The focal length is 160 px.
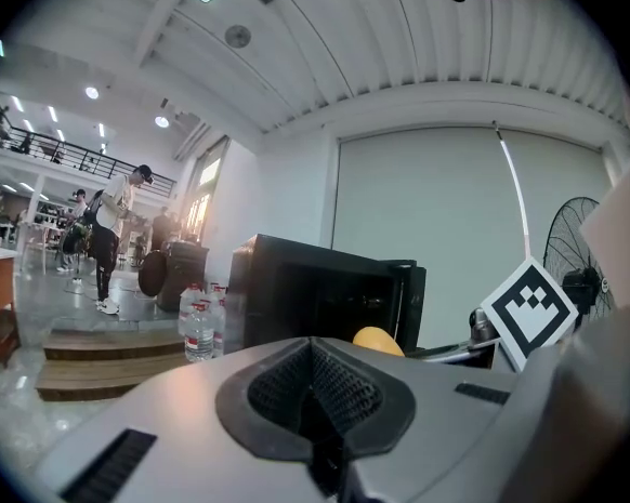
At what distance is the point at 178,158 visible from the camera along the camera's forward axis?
5.439 m

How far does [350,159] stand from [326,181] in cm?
51.6

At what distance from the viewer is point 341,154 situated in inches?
76.39

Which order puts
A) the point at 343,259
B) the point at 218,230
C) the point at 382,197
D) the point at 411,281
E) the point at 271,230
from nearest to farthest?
1. the point at 343,259
2. the point at 411,281
3. the point at 382,197
4. the point at 271,230
5. the point at 218,230

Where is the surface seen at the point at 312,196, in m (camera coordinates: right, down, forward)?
(-0.027, -0.594, 1.715)

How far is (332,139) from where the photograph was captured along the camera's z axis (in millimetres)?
1870

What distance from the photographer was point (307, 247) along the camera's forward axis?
26.7cm

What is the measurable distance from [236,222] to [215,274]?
0.946m

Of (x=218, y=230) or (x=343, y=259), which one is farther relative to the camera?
(x=218, y=230)

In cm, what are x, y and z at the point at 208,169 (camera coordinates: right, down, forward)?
(-364.7, -289.2, 475.4)

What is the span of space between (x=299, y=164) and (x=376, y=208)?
1.081 metres

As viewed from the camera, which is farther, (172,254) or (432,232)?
(172,254)

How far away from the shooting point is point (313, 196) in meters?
1.705

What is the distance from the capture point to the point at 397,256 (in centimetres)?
143.7

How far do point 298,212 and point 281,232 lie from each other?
290 mm

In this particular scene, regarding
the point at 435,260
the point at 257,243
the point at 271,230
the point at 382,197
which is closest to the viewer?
the point at 257,243

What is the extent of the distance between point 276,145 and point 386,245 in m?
2.165

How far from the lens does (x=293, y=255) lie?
25.1 cm

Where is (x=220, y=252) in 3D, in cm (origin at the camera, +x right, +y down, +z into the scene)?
(-157.6, 0.6, 249.7)

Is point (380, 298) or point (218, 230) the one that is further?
point (218, 230)

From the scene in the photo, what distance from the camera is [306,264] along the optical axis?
0.263 metres

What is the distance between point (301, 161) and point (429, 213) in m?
1.554

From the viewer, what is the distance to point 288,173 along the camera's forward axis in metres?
1.989
